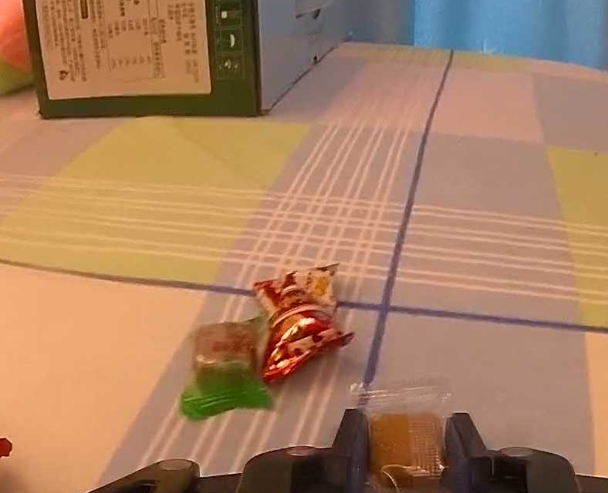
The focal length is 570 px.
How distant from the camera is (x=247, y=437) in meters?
0.173

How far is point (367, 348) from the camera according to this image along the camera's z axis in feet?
0.655

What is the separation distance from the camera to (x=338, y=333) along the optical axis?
19.1cm

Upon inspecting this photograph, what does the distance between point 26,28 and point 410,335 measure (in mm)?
391

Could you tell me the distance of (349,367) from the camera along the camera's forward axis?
0.193 metres

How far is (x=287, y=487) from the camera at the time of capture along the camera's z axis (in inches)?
3.27

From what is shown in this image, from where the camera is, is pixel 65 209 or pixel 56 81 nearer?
pixel 65 209

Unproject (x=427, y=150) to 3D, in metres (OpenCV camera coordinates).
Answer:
(0.071, -0.057, 0.329)

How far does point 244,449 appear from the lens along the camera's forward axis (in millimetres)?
169

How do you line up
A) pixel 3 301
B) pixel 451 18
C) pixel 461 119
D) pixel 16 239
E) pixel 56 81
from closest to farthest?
pixel 3 301 → pixel 16 239 → pixel 461 119 → pixel 56 81 → pixel 451 18

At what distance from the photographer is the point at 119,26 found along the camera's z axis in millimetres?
379

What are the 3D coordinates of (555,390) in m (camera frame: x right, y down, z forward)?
(0.082, 0.048, 0.174)

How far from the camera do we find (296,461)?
0.309 feet

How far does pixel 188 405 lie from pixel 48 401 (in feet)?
0.185

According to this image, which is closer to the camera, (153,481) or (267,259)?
(153,481)

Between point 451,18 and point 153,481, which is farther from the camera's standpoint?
point 451,18

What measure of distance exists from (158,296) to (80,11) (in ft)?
0.873

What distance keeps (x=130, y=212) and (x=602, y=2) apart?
0.485 m

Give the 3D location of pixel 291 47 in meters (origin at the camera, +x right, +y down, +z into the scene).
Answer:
(-0.013, -0.151, 0.423)

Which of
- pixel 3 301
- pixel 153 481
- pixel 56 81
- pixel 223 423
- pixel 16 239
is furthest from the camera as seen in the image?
pixel 56 81

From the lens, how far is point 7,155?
385mm

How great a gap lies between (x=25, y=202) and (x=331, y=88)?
240 millimetres

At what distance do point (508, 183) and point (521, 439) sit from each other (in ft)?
0.544
